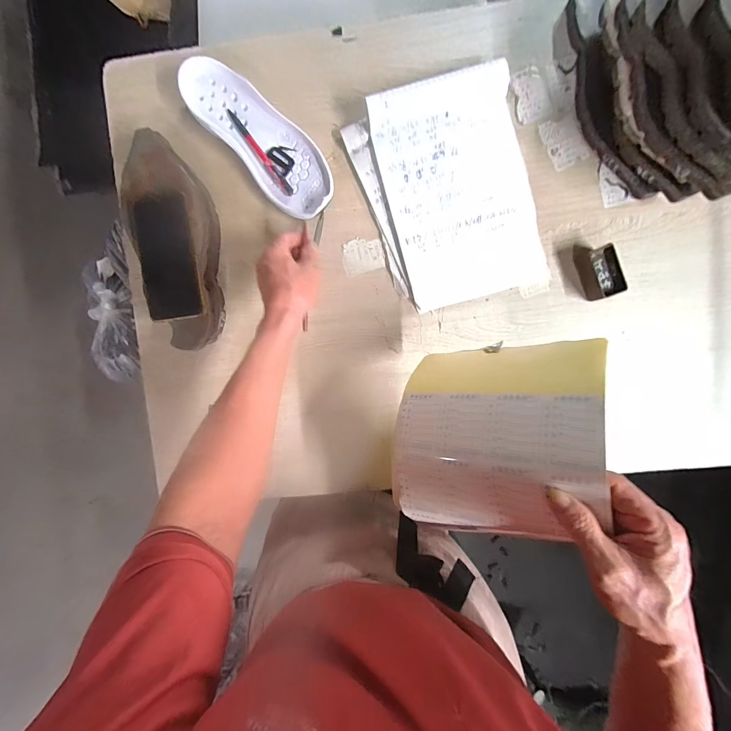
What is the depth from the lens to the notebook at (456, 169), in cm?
47.4
